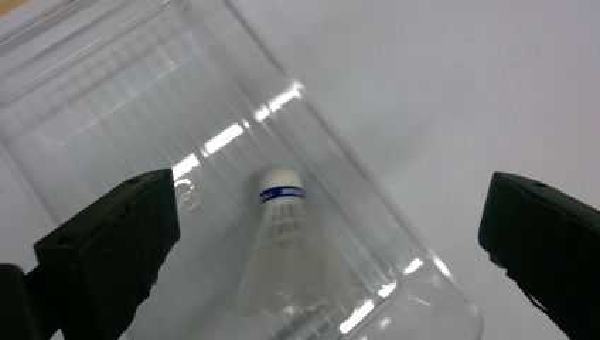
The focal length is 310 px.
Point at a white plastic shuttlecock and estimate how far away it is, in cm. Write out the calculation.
Position in the image: (299, 278)
Edge pixels: (290, 171), (299, 311)
Apparent size = √((299 - 290)² + (311 - 171)²) = 140 px
Real size ≈ 8.6 cm
Depth = focal length × real size / apparent size = 310 × 8.6 / 140 = 19.0 cm
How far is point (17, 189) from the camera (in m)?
0.192
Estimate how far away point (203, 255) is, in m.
0.190
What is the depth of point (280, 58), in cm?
21.3
